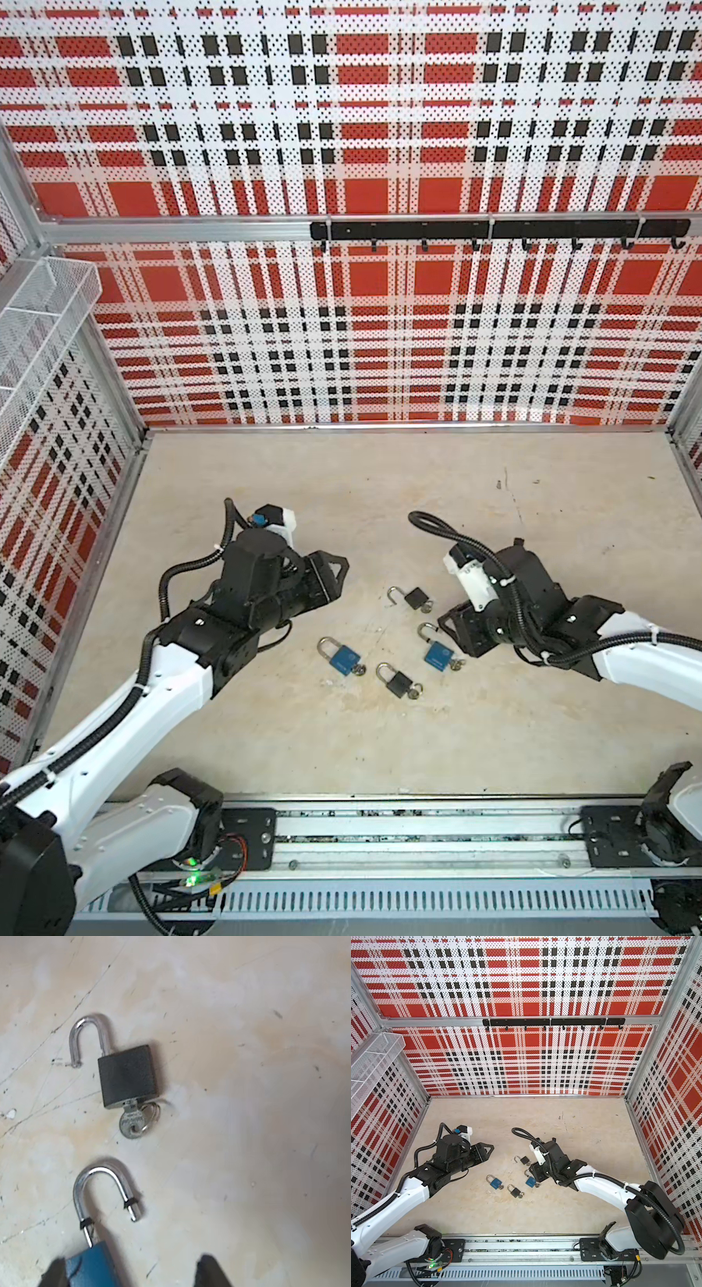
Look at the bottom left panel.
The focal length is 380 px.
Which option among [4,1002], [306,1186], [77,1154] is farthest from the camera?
[4,1002]

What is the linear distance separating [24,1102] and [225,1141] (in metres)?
0.125

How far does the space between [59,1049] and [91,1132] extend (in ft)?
0.183

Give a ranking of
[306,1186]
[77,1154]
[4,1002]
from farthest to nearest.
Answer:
1. [4,1002]
2. [77,1154]
3. [306,1186]

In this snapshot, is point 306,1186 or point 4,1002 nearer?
point 306,1186

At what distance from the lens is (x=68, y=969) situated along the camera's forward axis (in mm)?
242

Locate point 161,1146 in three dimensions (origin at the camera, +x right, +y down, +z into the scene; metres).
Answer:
(-0.009, 0.017, 0.214)

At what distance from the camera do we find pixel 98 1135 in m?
0.221

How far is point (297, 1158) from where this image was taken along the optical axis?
0.661 feet

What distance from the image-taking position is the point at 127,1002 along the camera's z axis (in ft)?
0.758

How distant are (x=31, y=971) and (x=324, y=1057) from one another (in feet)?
0.629

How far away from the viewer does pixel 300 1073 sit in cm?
20.7

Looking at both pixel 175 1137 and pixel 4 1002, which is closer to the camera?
pixel 175 1137

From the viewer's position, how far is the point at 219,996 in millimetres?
221

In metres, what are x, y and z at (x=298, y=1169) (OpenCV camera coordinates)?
(0.059, 0.025, 0.201)

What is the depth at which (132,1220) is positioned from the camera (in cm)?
20.6

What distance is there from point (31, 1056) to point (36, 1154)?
0.060 metres

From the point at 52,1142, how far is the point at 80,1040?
6.2cm

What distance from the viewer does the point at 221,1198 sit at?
0.205 meters

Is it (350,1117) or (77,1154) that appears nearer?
(350,1117)

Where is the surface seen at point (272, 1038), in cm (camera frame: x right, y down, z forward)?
(5.1, -3.8, 21.3)

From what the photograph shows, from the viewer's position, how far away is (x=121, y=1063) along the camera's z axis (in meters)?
0.213

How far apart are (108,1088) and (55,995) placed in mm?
79
